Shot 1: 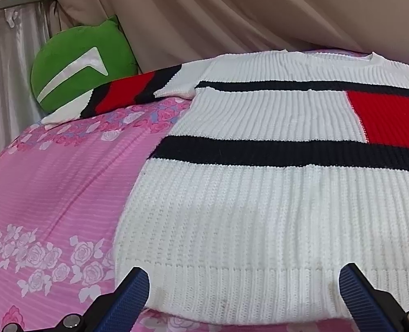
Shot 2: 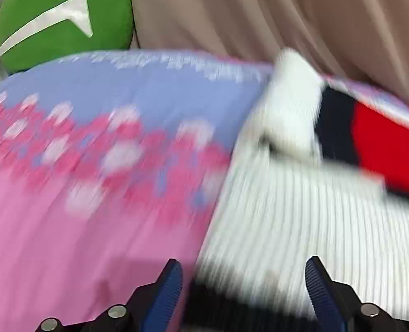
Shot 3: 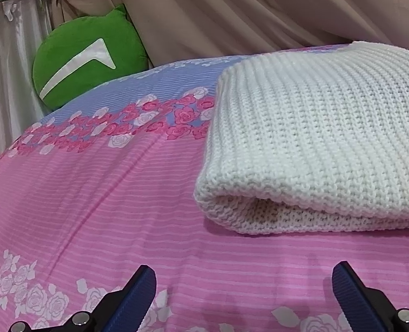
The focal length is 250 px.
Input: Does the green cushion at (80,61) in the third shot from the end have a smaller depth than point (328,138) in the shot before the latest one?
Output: nope
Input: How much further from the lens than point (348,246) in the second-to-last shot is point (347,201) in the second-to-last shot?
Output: approx. 3.1 cm
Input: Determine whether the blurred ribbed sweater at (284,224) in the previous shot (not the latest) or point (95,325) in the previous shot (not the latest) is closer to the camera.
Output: point (95,325) in the previous shot (not the latest)
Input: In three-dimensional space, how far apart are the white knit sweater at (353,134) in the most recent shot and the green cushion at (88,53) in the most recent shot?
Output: approx. 65.4 cm
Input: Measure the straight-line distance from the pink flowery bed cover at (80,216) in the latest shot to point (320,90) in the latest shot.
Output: approx. 22.2 cm
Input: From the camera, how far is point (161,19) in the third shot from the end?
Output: approx. 59.4 cm
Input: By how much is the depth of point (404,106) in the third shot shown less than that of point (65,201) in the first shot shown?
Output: 12.6 cm
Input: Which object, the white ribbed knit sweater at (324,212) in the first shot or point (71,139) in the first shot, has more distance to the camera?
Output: point (71,139) in the first shot
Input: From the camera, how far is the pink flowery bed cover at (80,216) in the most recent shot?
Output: approx. 20.8 cm
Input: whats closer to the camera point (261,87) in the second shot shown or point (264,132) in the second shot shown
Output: point (264,132) in the second shot shown
